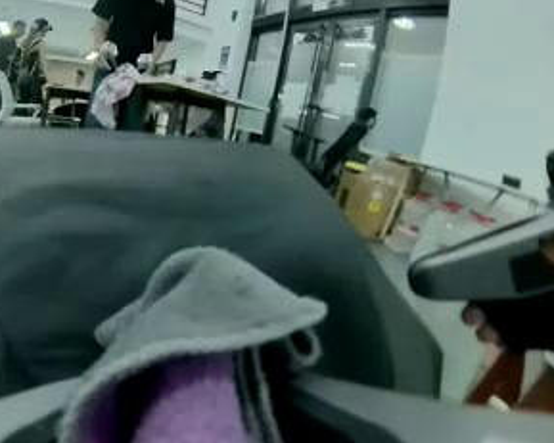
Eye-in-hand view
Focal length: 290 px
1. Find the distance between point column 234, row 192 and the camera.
around 0.24 meters
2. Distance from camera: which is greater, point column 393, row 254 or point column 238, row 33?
point column 238, row 33
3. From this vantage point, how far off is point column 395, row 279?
around 1.90 meters
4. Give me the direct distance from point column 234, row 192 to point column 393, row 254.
around 2.46 meters
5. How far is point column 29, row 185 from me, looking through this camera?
around 0.12 meters
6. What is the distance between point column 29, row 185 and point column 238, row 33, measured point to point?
around 5.67 meters
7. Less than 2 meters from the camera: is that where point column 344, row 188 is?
no
